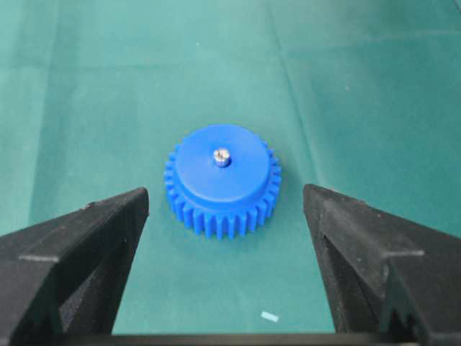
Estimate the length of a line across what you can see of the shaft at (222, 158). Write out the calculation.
Actual span ~ 1.5 cm
Edges: (222, 148), (222, 167)
Apparent span = 167 - 148 = 19 px
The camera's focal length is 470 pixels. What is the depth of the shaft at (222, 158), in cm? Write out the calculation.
Depth = focal length * actual span / apparent span = 470 * 1.5 / 19 = 37.1 cm
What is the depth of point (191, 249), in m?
0.359
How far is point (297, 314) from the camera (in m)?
0.331
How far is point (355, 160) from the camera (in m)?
0.401
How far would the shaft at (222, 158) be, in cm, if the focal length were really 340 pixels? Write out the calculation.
Depth = focal length * actual span / apparent span = 340 * 1.5 / 19 = 26.8 cm
